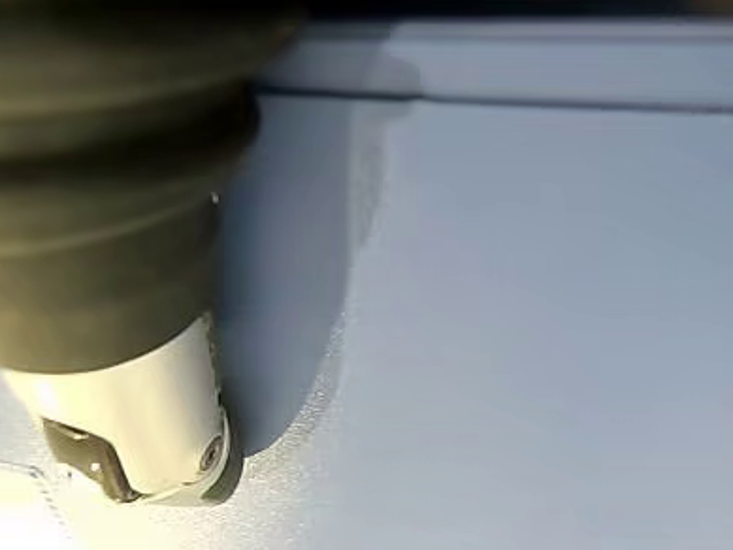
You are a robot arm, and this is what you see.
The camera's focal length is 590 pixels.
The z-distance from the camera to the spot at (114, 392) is 10.8 centimeters.
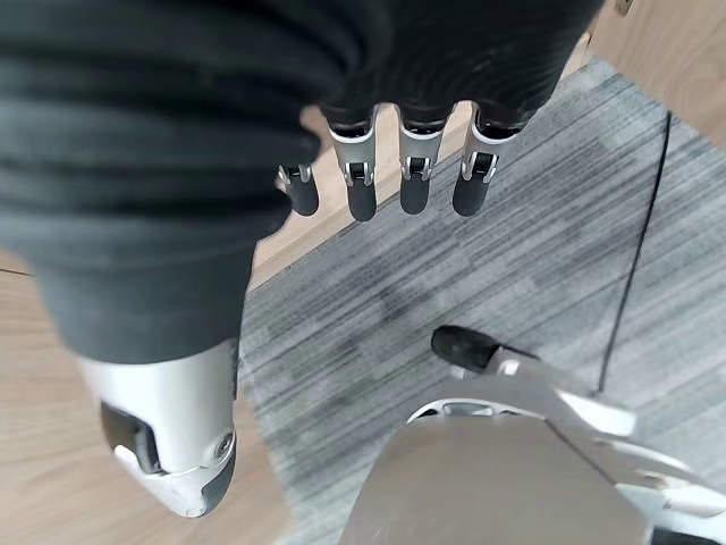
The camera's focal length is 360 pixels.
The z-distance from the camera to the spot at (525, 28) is 5.9 centimeters.
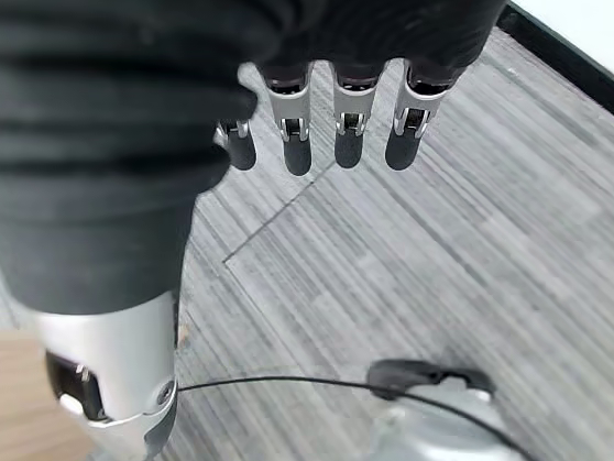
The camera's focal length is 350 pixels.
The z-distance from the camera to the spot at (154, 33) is 4.1 centimeters.
